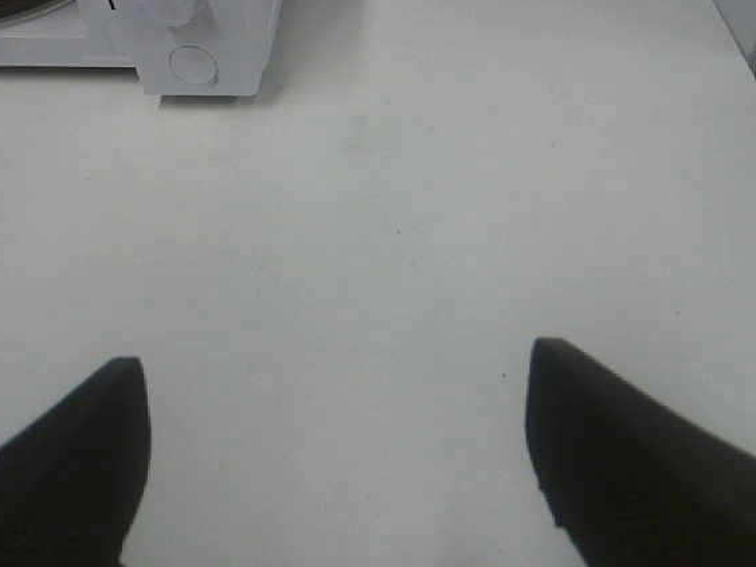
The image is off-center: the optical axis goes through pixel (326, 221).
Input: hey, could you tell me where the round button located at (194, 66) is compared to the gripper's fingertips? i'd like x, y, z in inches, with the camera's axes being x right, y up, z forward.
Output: (-4.0, 5.8, 15.4)
